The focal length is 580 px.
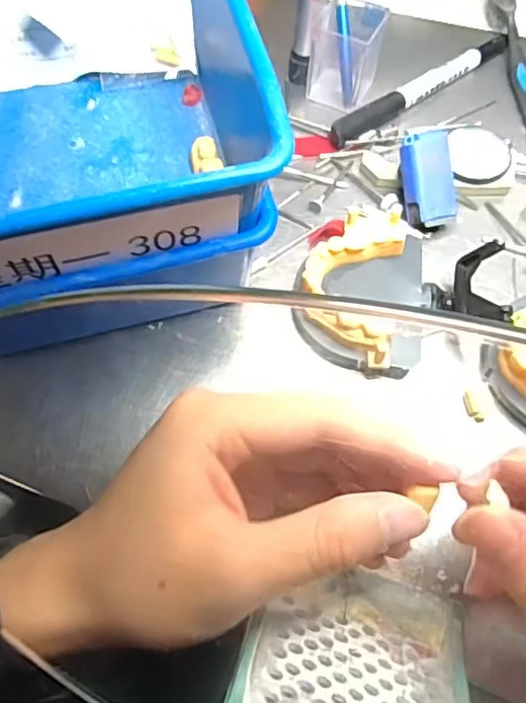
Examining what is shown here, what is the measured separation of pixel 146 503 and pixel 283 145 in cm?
12.7

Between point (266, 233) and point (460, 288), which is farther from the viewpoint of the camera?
point (460, 288)

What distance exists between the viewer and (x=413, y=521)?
185 millimetres

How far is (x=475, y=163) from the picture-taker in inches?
12.79

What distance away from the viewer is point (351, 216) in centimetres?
28.9

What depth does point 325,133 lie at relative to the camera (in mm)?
342

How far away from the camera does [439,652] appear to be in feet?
0.72

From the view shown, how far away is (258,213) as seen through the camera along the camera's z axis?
0.23 meters

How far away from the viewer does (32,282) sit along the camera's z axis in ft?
0.70

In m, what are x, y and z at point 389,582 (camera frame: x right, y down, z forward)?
(0.049, 0.090, 0.236)

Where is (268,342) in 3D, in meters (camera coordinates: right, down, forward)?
(0.002, -0.005, 0.286)

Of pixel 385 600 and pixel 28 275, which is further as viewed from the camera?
pixel 385 600

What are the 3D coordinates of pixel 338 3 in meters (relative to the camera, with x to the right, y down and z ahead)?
(0.042, -0.196, 0.323)

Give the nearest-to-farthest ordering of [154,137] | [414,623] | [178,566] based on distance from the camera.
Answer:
[178,566]
[414,623]
[154,137]

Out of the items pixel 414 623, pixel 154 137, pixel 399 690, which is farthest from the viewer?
pixel 154 137

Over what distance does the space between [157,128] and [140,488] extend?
7.14 inches

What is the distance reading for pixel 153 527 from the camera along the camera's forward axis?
7.12 inches

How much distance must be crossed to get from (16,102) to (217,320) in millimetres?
156

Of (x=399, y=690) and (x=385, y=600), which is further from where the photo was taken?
(x=385, y=600)

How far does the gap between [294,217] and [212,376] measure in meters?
0.10

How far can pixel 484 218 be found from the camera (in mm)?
319

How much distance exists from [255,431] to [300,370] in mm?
101

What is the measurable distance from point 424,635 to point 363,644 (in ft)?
0.09
